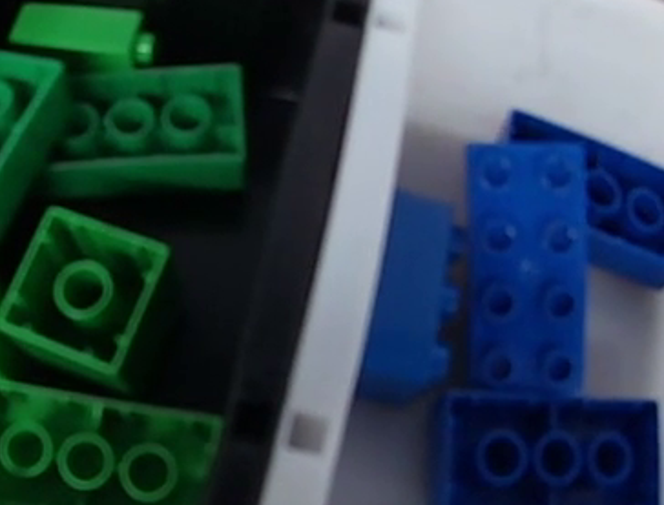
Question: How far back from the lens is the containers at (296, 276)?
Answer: Estimated at 138 millimetres.

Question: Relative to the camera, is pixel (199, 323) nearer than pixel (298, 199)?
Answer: No

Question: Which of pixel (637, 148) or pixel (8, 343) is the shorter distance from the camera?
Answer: Pixel (8, 343) is the nearer one.

